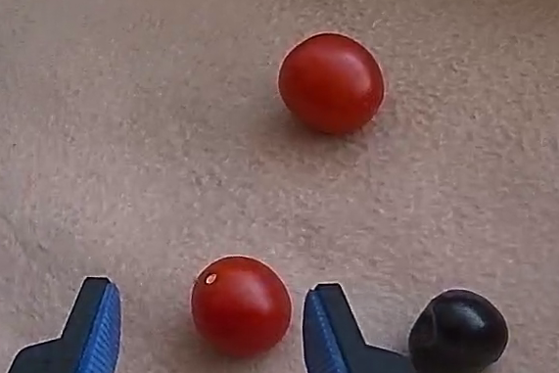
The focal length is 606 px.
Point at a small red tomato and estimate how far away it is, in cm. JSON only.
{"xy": [240, 318], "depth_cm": 13.9}
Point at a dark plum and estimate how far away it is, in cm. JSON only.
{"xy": [457, 336], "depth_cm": 12.6}
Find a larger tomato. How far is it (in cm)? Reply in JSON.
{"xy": [329, 83], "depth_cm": 17.9}
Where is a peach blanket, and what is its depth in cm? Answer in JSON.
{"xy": [23, 132], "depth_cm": 22.1}
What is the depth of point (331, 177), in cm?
18.2
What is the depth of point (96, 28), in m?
0.25
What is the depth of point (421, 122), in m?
0.19
